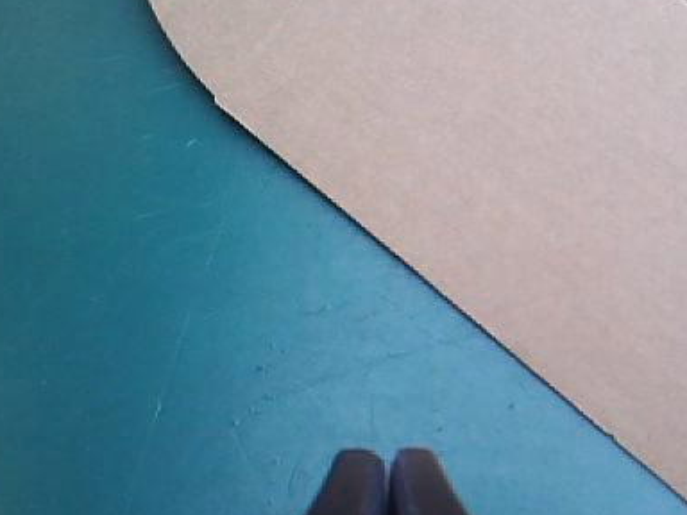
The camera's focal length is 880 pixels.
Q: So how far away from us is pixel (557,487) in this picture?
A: In this image, the depth of pixel (557,487) is roughly 21 cm.
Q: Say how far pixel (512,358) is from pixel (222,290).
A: The vector from pixel (512,358) to pixel (222,290) has a length of 8 cm.
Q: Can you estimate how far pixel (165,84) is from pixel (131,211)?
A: The direct distance between pixel (131,211) and pixel (165,84) works out to 4 cm.
